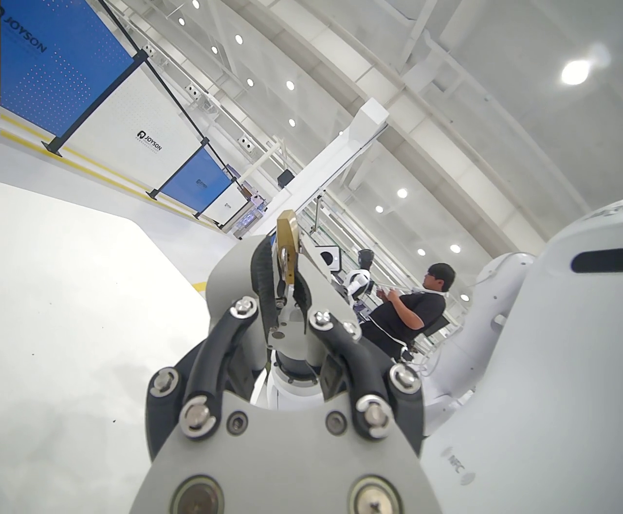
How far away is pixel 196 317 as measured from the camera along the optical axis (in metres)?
0.556

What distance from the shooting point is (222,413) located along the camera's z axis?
0.233 ft

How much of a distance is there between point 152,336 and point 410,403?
17.27 inches

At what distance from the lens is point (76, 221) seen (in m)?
0.447

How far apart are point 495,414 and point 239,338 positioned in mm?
361

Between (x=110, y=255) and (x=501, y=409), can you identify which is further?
(x=110, y=255)

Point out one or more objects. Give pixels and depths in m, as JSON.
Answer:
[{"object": "key", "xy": [283, 257], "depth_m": 0.146}]

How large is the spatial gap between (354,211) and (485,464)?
7.805 metres

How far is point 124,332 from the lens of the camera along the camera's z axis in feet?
1.161

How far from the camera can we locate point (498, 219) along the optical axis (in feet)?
18.632

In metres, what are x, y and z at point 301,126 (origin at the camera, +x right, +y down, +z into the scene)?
(0.217, -4.192, 7.220)

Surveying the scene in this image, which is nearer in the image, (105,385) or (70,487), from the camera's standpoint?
(70,487)

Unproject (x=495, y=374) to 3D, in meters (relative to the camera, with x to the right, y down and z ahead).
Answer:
(0.277, 0.158, 0.302)

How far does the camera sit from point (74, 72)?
5.172 feet

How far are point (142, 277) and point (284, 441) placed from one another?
0.541 m

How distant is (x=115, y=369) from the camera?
29.5 cm

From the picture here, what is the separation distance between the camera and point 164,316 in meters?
0.460

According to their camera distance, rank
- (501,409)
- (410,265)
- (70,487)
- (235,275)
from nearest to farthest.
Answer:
(235,275) → (70,487) → (501,409) → (410,265)
